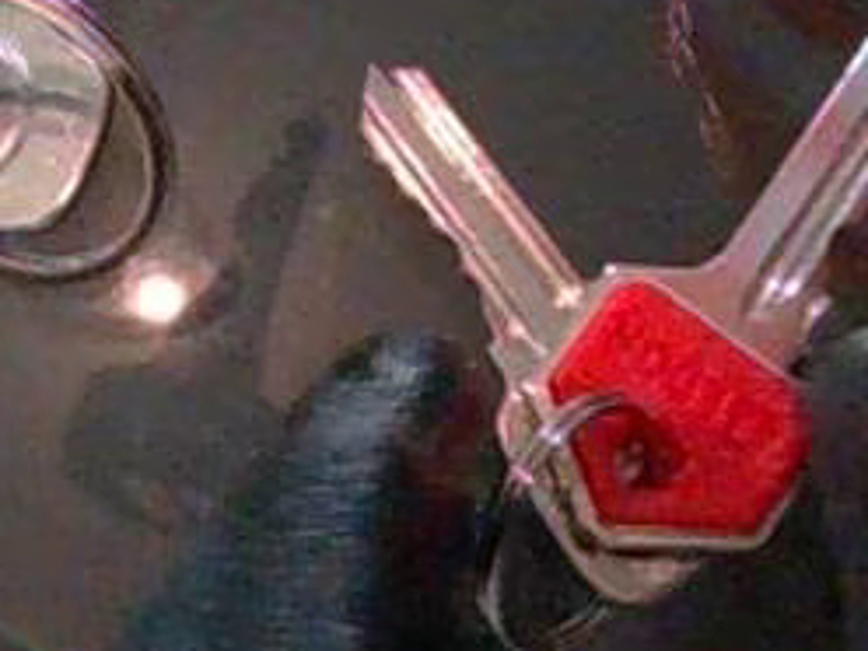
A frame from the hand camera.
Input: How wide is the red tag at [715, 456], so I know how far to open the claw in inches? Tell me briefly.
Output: 0.7 inches
